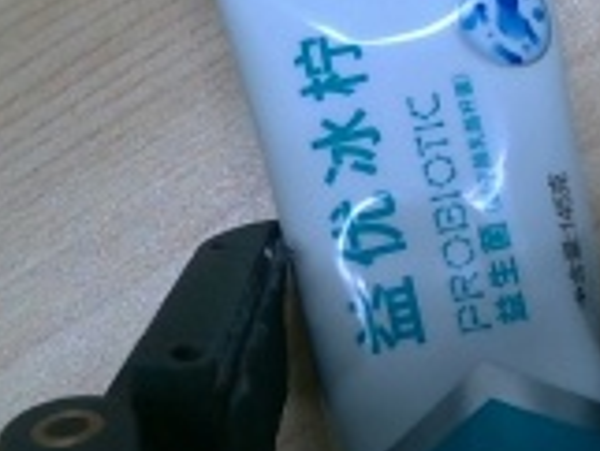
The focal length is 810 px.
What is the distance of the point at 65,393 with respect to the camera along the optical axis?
117 millimetres

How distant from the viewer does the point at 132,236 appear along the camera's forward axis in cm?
11.6

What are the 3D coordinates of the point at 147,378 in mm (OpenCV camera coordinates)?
(-13, 13, 70)

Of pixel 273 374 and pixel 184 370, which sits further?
pixel 273 374

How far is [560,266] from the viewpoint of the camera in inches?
3.61

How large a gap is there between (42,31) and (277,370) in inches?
2.46

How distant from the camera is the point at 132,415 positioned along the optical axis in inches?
2.74

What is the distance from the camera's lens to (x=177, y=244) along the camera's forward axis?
115mm

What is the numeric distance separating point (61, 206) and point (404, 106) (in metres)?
0.052

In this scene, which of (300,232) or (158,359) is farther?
(300,232)

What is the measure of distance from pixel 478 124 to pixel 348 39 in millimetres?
19

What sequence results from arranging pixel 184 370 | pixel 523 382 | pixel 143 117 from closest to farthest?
pixel 184 370, pixel 523 382, pixel 143 117

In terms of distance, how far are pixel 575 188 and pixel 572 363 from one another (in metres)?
0.021

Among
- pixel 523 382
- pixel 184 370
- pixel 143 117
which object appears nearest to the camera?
pixel 184 370

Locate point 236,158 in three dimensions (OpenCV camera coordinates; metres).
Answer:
(-0.008, -0.009, 0.114)

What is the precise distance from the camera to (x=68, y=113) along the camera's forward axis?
11.8cm

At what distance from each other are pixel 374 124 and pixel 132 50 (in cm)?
4.1

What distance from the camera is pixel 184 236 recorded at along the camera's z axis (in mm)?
115

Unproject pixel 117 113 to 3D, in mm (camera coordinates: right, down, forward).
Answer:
(-25, -16, 117)

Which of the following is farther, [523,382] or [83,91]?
[83,91]

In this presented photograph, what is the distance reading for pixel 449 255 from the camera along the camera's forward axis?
0.093m

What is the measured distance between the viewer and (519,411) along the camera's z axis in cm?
9.0
